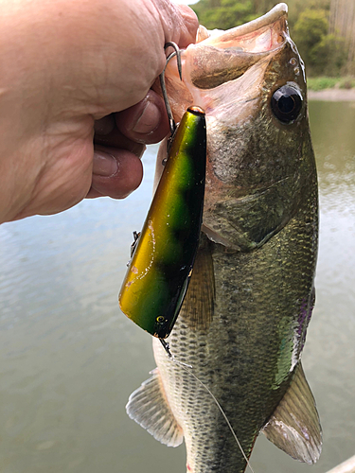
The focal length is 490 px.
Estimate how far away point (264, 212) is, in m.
0.281
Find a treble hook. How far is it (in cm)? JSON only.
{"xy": [163, 82], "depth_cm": 24.2}
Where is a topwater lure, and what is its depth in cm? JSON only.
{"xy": [169, 232], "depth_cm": 21.8}
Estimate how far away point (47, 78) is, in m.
0.208
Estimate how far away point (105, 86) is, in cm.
22.7
